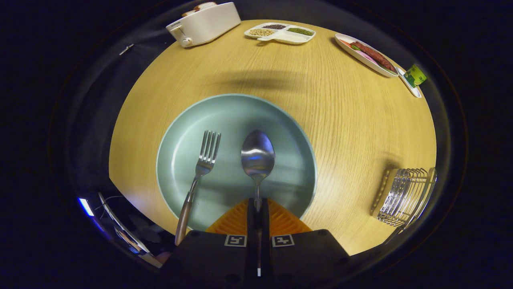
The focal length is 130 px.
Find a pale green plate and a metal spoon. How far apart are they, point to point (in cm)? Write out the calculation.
Pale green plate: at (230, 114), depth ≈ 16.3 cm
Metal spoon: at (257, 151), depth ≈ 14.6 cm
Offset across the image ≈ 6.5 cm
Depth offset = 16.3 - 14.6 = 1.7 cm
Straight-line distance = √(offset across the image² + depth offset²) = √(6.5² + 1.7²) = 6.7 cm
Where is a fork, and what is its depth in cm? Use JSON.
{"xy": [205, 163], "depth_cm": 16.3}
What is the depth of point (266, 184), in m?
0.152
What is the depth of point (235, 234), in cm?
7.1
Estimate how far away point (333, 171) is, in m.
0.148
